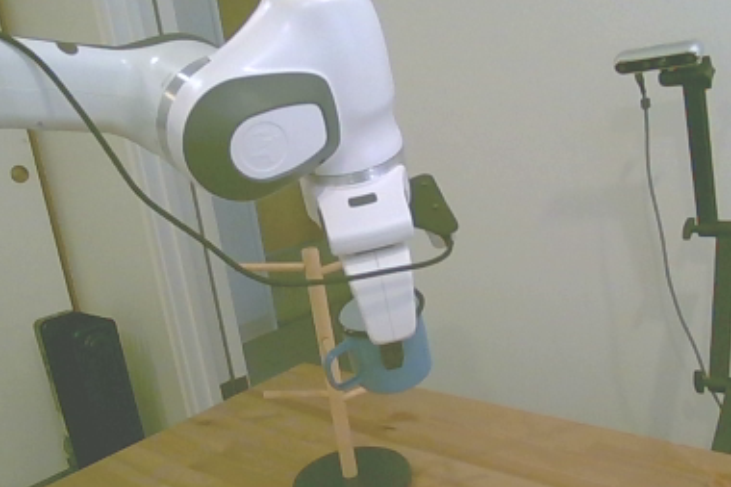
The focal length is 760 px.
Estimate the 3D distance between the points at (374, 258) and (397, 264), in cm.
1.8
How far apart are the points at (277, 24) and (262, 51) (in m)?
0.02
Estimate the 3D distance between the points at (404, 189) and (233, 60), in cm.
15.7
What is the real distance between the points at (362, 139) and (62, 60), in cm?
21.3
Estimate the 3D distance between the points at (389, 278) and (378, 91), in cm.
13.5
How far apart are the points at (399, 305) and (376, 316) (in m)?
0.02
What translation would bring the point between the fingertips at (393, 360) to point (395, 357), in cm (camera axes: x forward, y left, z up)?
-1.3, -0.2, 0.5
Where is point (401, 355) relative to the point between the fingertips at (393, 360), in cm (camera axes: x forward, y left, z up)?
-1.3, -0.8, 0.7
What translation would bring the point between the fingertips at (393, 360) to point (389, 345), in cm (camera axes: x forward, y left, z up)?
-2.5, 0.3, 1.7
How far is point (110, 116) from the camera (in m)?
0.56
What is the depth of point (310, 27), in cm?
50.7
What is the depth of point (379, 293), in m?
0.56
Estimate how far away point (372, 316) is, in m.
0.57
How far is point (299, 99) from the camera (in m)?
0.50
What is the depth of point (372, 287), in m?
0.56
